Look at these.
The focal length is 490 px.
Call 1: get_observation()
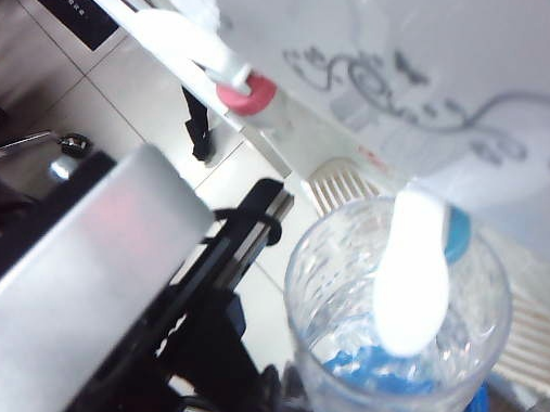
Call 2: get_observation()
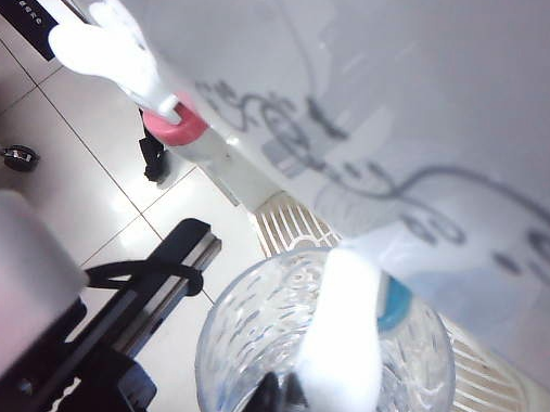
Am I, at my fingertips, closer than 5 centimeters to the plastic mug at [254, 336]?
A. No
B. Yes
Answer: A
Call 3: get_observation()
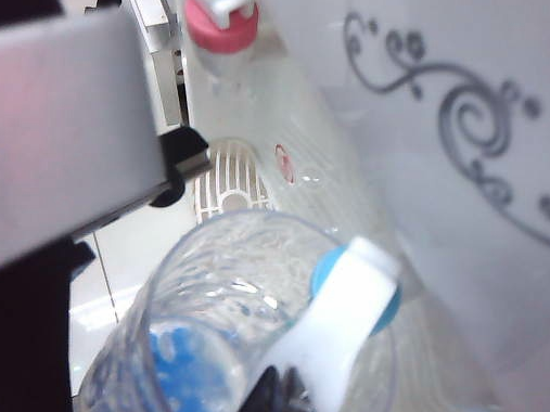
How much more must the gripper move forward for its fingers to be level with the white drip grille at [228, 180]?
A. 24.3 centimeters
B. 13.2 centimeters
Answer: A
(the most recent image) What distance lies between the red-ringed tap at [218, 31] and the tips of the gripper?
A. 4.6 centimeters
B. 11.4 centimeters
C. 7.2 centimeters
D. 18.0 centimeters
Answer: B
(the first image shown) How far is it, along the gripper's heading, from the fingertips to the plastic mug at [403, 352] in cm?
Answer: 2.0 centimeters.
